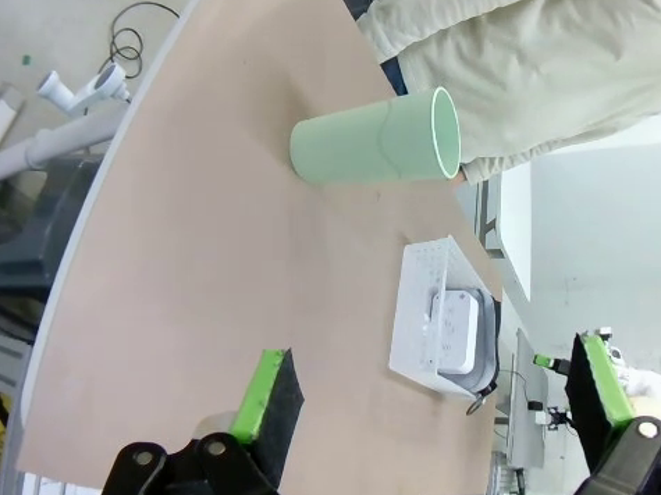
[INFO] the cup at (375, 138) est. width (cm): 7.5
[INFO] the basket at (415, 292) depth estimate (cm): 72.1
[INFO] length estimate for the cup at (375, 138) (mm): 174
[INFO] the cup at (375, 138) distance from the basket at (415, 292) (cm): 32.4
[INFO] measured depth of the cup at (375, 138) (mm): 456
